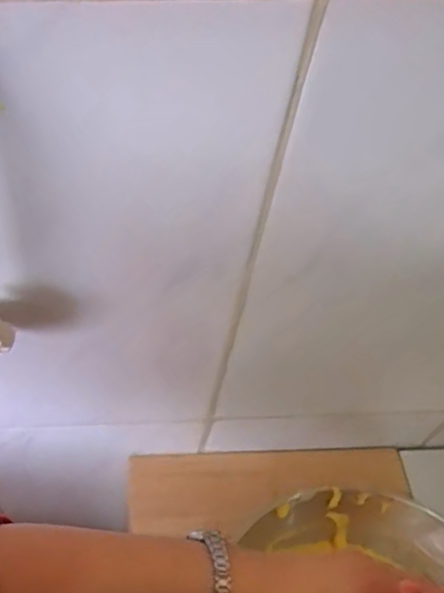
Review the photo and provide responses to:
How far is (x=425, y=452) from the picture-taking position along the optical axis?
683 mm

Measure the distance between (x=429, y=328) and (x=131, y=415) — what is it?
26.8 centimetres

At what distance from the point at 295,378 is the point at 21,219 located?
28.2 centimetres

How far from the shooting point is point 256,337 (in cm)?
46.4

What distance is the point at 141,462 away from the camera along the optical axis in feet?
1.996

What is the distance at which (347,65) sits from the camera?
29.8 centimetres

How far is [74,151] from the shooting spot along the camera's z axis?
12.80 inches

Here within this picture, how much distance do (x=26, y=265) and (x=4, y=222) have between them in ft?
0.130

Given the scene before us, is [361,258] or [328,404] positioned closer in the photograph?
[361,258]

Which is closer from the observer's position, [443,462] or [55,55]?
[55,55]

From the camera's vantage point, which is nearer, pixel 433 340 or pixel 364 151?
pixel 364 151

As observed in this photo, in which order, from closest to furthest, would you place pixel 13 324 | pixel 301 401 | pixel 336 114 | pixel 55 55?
pixel 55 55
pixel 336 114
pixel 13 324
pixel 301 401

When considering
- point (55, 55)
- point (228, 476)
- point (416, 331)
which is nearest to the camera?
point (55, 55)

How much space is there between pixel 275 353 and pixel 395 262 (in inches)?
4.76

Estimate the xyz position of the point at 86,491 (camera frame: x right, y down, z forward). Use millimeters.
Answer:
(-168, 242, 682)

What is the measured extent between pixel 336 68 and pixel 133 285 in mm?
185

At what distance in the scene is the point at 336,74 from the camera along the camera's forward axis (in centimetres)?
30.0

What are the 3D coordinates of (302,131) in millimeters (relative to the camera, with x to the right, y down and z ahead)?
(38, -83, 321)

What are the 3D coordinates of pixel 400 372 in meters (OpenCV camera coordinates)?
(0.154, 0.071, 0.546)

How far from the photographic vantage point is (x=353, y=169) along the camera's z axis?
1.142ft

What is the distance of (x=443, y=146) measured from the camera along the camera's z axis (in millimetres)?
347

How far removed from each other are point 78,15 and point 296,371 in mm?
341

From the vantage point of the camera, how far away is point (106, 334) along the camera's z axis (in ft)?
1.424
